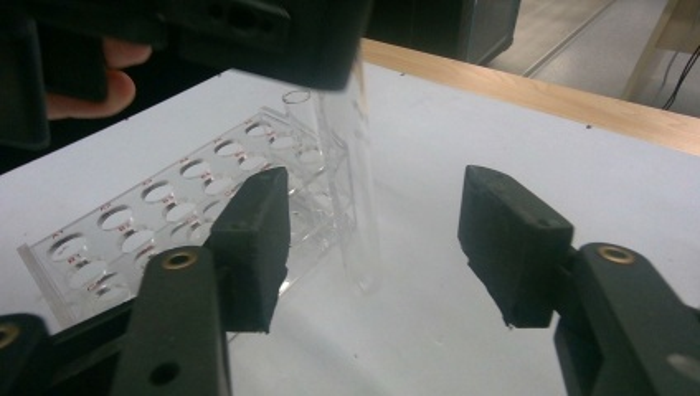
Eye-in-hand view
camera to the surface at (657,32) longer than camera to the surface at (151,162)? (Y/N)
Y.

the depth at the surface at (342,89)? Tell me briefly.
Around 8.8 centimeters.

Please report the distance between the lens and the surface at (40,221). Tell me briefly.
Maybe 28.5 centimeters.

When you look at this photo, can you tell me which of the two, the surface at (314,251) or the surface at (258,254), is positioned farther away from the camera that took it? Answer in a sentence.
The surface at (314,251) is further away.

